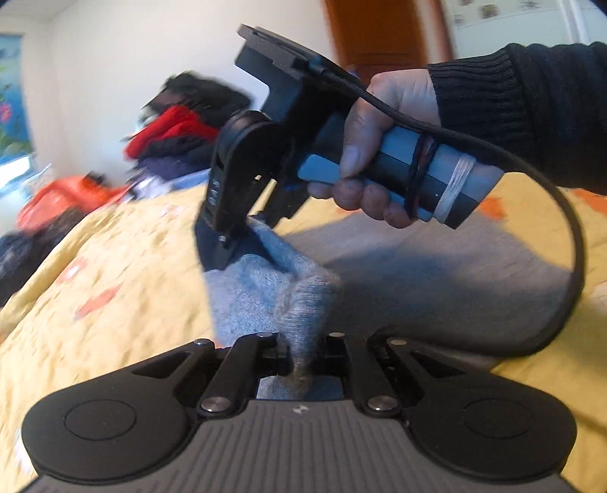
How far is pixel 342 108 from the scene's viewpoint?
152mm

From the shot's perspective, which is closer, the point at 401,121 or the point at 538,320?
the point at 401,121

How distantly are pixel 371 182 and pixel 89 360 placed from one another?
31.6cm

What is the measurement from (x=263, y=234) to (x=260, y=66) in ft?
0.373

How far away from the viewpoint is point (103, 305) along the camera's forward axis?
1.029ft

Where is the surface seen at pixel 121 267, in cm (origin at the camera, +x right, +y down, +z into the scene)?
(-29.6, 2.5, 40.6)

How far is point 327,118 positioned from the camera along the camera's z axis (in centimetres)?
15.8

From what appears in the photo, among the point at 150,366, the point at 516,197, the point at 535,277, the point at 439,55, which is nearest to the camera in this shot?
the point at 150,366

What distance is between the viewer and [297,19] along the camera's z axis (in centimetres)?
178.7

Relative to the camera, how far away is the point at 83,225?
0.560m

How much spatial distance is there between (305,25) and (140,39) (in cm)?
147.0

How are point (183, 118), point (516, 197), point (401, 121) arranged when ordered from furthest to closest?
point (183, 118)
point (516, 197)
point (401, 121)

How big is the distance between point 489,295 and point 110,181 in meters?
2.968

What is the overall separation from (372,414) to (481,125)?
0.489 ft

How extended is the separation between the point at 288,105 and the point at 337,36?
2437 millimetres

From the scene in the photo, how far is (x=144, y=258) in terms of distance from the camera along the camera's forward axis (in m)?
0.415

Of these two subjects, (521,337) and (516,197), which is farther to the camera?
(516,197)

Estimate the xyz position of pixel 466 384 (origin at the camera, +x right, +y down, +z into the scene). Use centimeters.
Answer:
(4.5, 3.6, 6.1)

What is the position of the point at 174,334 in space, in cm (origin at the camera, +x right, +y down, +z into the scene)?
(-12.6, 8.2, 25.7)

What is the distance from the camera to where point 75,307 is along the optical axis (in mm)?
322

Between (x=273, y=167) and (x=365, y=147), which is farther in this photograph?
(x=273, y=167)

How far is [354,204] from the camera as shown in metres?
0.165

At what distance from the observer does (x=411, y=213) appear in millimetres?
151
